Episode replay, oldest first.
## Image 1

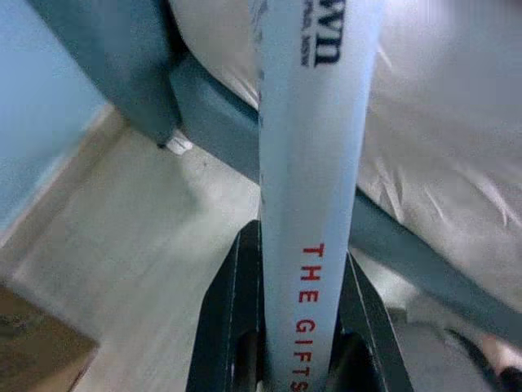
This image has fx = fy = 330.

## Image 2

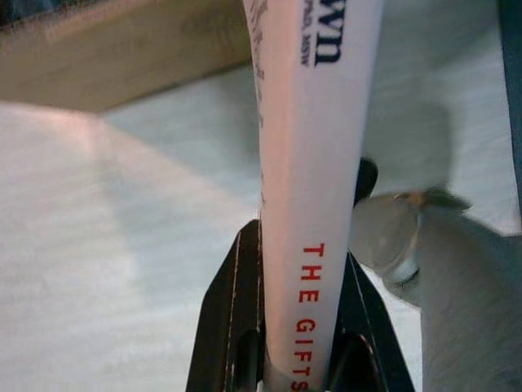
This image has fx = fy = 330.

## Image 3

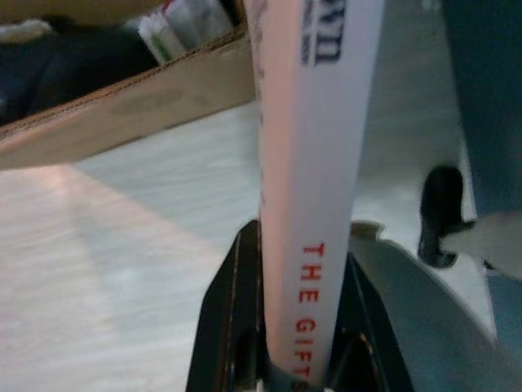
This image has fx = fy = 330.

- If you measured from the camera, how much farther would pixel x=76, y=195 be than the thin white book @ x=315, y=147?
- Approximately 56.4 cm
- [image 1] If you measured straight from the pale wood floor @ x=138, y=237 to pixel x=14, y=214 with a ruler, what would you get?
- Approximately 23.0 cm
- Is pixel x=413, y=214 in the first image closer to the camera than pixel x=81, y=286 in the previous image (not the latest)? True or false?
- True
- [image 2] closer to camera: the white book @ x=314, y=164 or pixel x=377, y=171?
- The white book @ x=314, y=164
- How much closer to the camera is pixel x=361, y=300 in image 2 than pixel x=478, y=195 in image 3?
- 52.3 cm
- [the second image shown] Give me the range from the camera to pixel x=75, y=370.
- Approximately 67.3 cm
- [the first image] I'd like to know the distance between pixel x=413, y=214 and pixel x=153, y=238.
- Approximately 54.8 cm
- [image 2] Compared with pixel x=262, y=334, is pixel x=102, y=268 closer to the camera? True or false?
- False
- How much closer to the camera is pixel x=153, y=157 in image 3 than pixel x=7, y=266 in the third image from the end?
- 10.3 cm
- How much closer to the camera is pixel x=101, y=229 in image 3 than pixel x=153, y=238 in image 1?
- 10.5 cm
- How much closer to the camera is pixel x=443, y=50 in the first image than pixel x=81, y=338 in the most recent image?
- 43.2 cm
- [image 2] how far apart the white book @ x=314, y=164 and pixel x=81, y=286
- Approximately 71.4 cm
